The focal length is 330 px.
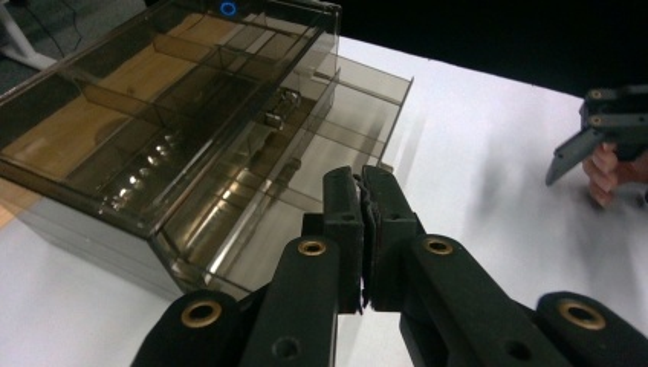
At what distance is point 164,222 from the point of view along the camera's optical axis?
0.140 m

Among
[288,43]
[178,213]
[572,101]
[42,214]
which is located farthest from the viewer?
[572,101]

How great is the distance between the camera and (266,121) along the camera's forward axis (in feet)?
0.686

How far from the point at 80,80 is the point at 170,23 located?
9.0 centimetres

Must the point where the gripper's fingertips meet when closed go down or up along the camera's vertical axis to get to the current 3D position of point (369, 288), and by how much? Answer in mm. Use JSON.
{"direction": "down", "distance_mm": 19}

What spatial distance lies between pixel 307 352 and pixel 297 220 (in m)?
0.216

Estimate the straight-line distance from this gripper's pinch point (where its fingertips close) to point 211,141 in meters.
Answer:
0.095

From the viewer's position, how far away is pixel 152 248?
5.47 inches

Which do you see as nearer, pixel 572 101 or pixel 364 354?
pixel 364 354

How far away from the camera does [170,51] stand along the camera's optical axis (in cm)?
26.1

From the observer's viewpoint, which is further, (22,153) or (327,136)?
(327,136)

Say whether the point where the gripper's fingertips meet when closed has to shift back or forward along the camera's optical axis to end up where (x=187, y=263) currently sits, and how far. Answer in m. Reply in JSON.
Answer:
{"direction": "forward", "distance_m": 0.052}

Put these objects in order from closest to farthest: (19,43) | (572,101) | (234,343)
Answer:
(234,343) < (572,101) < (19,43)

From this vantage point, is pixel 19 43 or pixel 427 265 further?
pixel 19 43

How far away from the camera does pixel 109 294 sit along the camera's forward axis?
0.722 ft

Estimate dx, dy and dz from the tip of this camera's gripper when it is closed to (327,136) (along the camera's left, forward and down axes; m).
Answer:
(0.006, 0.207, -0.053)

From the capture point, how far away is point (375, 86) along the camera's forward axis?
0.302m

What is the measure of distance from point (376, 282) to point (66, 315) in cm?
22.8

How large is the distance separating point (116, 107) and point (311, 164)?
0.153 meters

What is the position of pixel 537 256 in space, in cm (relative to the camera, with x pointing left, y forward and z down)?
(-16.7, 25.9, 5.7)

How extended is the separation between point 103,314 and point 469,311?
238 millimetres

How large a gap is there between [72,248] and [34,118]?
0.275ft

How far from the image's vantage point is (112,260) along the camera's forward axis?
19.0cm

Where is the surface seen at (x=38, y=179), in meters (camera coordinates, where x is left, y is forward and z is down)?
(0.129, 0.148, -0.002)

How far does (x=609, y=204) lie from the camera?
29.3 centimetres

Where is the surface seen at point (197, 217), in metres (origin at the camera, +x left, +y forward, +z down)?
(0.064, 0.167, 0.017)

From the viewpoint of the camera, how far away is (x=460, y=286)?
6.2cm
